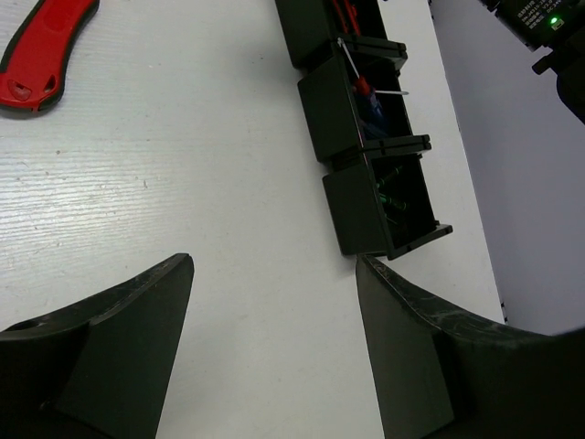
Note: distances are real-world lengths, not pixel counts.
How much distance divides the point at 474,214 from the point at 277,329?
49.0 cm

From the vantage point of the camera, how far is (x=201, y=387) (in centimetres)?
31.9

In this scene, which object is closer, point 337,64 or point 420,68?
point 337,64

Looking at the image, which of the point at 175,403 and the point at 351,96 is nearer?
the point at 175,403

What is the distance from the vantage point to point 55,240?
0.880 ft

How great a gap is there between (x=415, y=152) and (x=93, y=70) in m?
0.355

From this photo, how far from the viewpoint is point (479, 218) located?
0.684 metres

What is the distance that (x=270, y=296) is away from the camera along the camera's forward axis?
14.79 inches

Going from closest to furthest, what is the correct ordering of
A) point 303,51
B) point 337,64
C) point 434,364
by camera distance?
point 434,364 < point 337,64 < point 303,51

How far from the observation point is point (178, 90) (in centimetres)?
34.7

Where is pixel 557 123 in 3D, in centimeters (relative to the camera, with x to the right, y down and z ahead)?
(48.2, -17.7, 63.0)

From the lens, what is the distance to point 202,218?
0.343 m

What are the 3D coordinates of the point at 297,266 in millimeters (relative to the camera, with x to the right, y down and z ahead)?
(13, 49, 403)

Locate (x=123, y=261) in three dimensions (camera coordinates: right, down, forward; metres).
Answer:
(-0.134, 0.032, 0.295)

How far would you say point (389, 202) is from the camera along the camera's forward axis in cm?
49.1

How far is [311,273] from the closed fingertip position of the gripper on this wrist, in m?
0.269

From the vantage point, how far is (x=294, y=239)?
40.7 cm

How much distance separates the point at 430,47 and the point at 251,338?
2.033 feet

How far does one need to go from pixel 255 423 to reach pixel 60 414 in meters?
0.317

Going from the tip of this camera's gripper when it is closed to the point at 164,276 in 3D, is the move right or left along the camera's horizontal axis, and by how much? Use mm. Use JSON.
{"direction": "left", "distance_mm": 35}

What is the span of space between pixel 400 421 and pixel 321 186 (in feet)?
1.194

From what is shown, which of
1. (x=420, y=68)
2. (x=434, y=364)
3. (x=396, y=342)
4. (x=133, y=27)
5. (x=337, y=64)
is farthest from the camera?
(x=420, y=68)

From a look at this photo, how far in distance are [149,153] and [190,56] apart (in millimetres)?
116

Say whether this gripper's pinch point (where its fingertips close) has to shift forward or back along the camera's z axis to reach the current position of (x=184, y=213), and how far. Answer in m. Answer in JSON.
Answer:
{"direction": "forward", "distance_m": 0.183}

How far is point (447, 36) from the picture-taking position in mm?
742

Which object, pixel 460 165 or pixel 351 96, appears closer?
pixel 351 96

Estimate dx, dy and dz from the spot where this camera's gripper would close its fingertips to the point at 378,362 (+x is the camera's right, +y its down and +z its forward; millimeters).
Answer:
(35, 28, -36)
